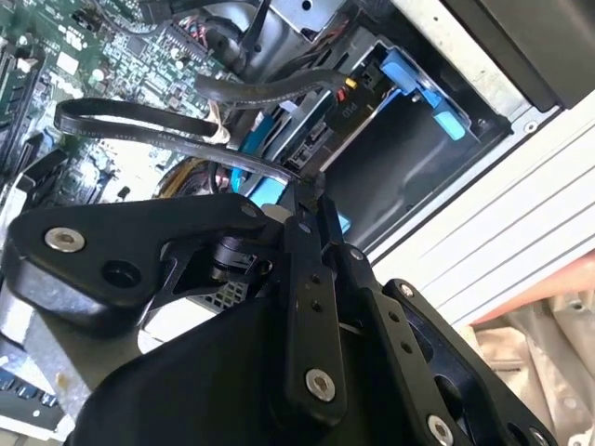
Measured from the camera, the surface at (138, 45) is 27 cm away.
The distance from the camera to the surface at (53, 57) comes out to 28 cm.
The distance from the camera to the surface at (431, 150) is 21 cm.
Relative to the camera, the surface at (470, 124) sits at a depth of 17 cm.
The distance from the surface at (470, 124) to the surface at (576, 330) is 63 cm.
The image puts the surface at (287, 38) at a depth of 28 cm.
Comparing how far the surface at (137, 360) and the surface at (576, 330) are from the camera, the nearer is the surface at (137, 360).
